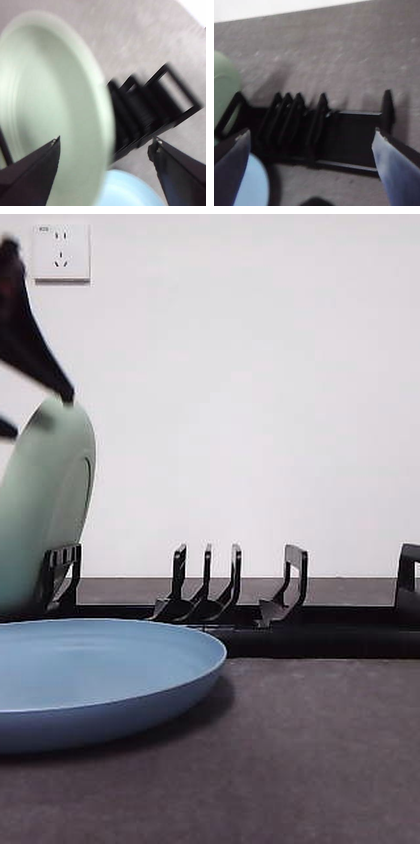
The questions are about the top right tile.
| estimated depth of the rack near (353, 131) | 44.1 cm |
| the rack near (353, 131) L/R | Right |
